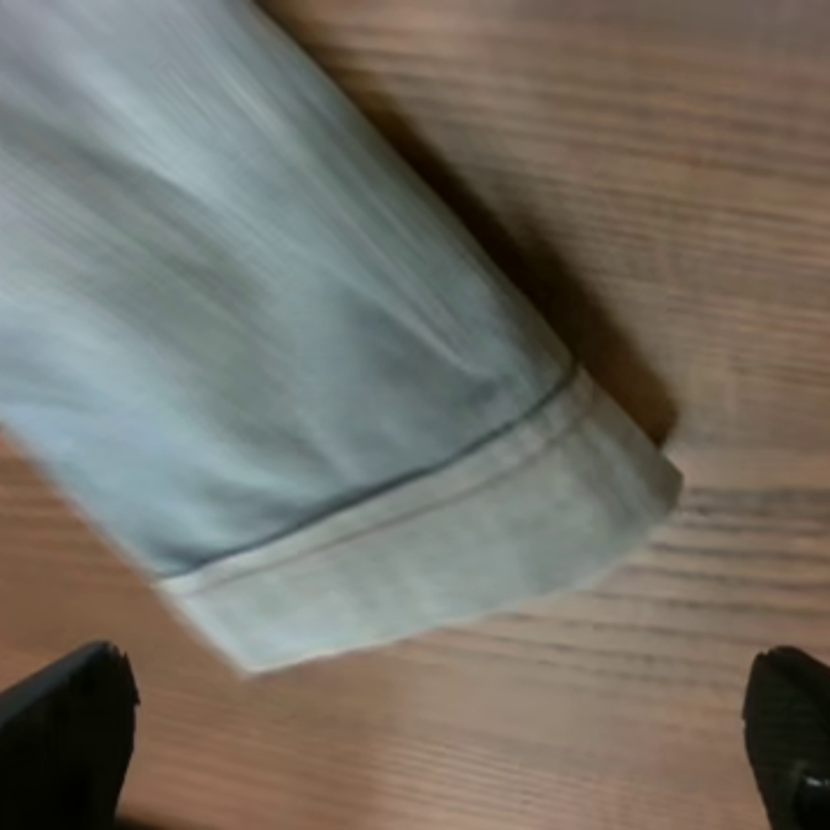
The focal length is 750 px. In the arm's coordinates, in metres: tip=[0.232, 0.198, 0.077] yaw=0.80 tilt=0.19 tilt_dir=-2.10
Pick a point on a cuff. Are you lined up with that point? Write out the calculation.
Cuff: at (503, 529)
Going straight down, the gripper lands at: (497, 448)
Gap right in the picture ≈ 0.003 m
Gap up in the picture ≈ -0.017 m
Picture right, in the arm's axes = (cos(yaw), sin(yaw)) = (cos(0.80), sin(0.80)) = (0.697, 0.717)
Picture up, in the arm's axes = (-sin(yaw), cos(yaw)) = (-0.717, 0.697)
Move = gap right · picture right + gap up · picture up = 0.003 · (0.697, 0.717) + (-0.017) · (-0.717, 0.697) = (0.014, -0.010) m
New position = tip + move = (0.232, 0.198) + (0.014, -0.010) = (0.246, 0.188) m
Length of the move = √(0.014² + (-0.010)²) = 0.017 m
Lined up (within 0.02 m)? 0.017 < 0.02, so yes
